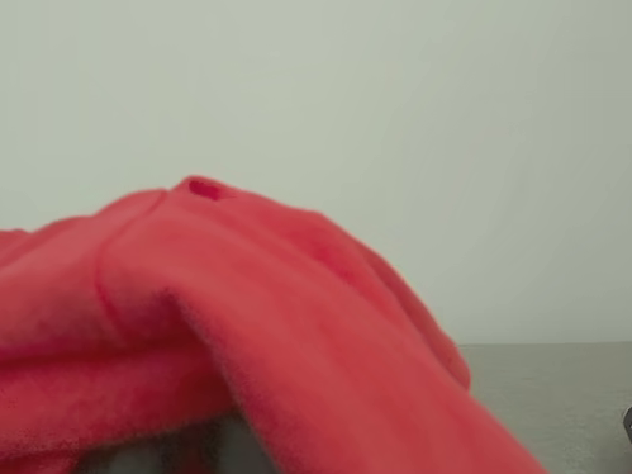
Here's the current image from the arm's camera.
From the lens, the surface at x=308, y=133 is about 23.1 in away.
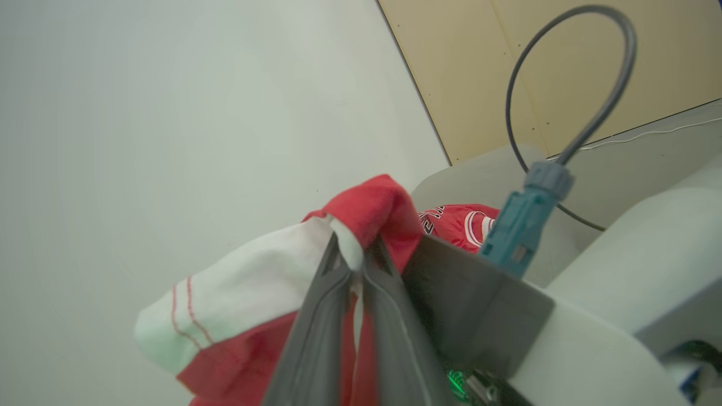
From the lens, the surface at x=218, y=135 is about 25.8 in away.
